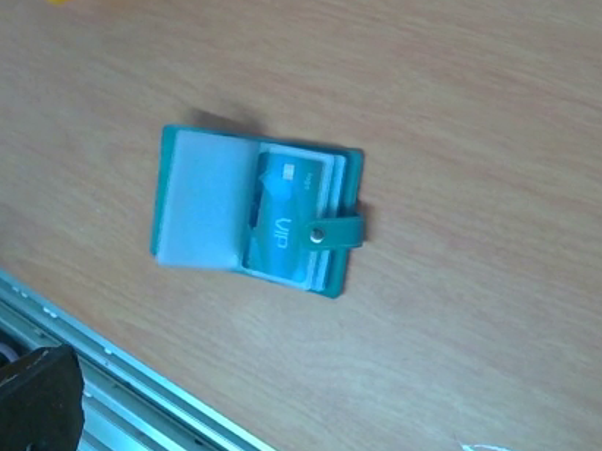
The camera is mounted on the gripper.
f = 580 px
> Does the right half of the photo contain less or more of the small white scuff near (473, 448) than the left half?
more
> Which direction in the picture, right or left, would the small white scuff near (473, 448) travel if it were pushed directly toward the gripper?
left
